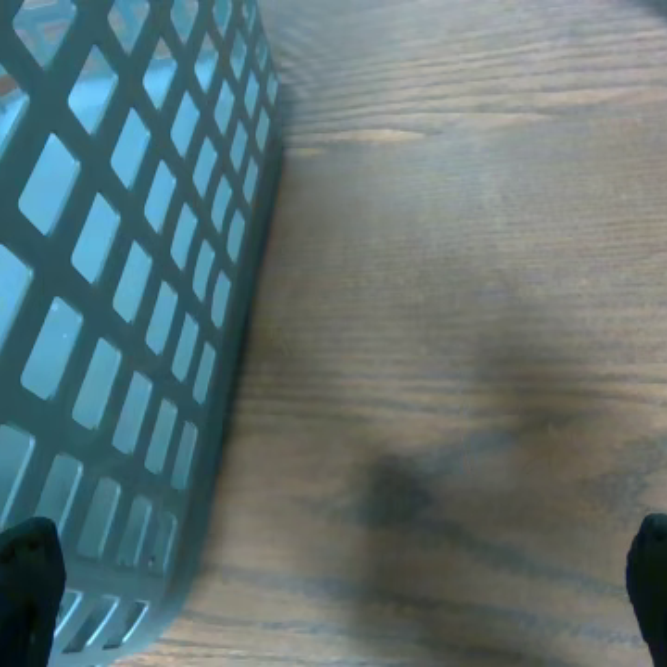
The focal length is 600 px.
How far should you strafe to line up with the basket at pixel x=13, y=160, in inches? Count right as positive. -3.0
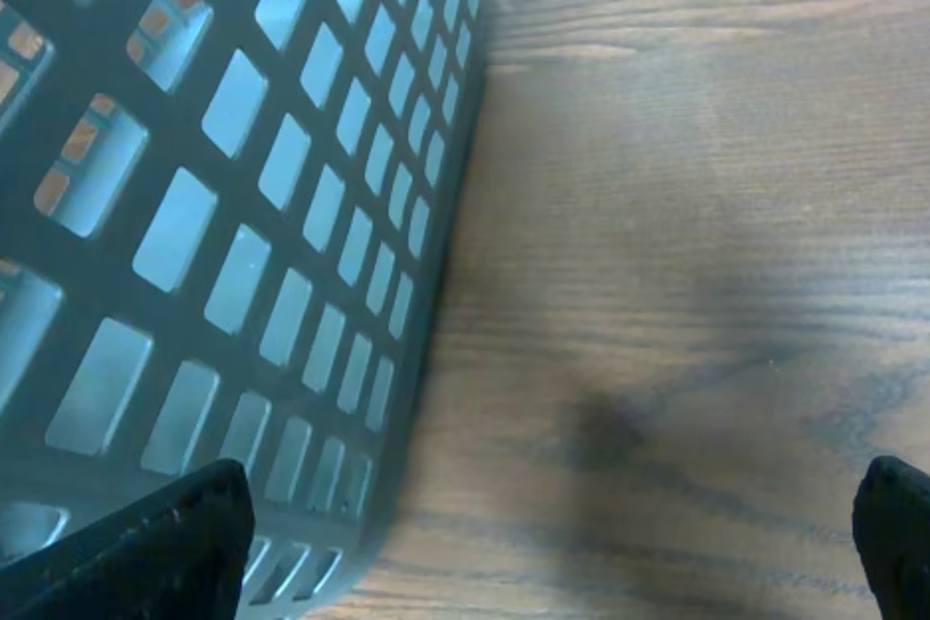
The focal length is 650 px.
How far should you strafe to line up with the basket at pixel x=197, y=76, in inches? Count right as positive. -2.9
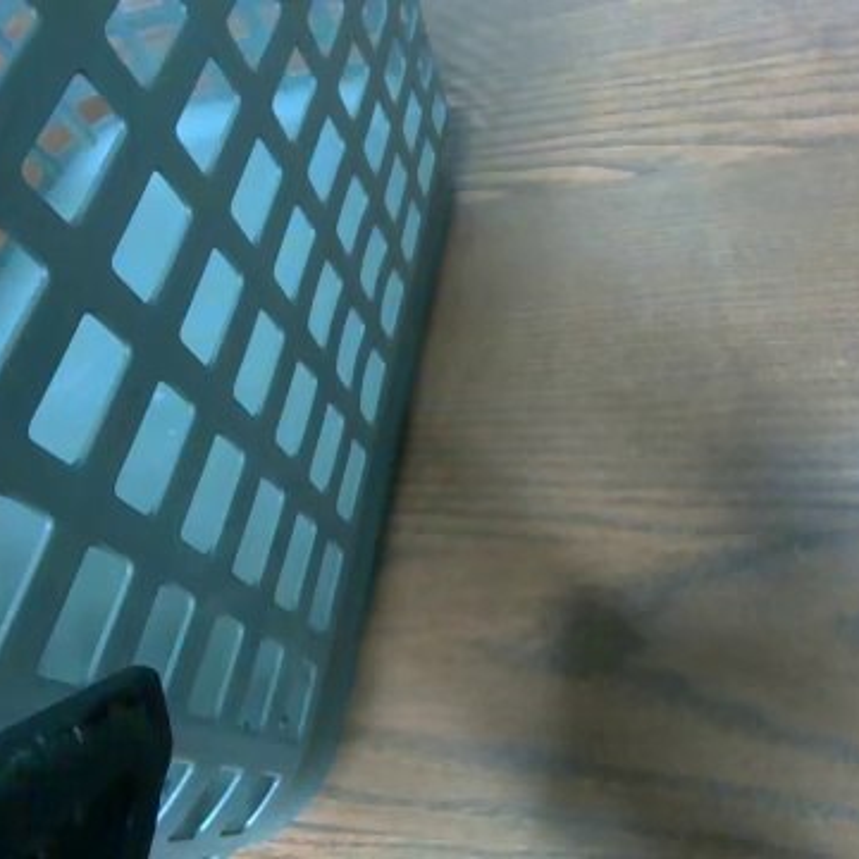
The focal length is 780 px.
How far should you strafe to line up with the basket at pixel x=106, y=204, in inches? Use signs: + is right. -3.0
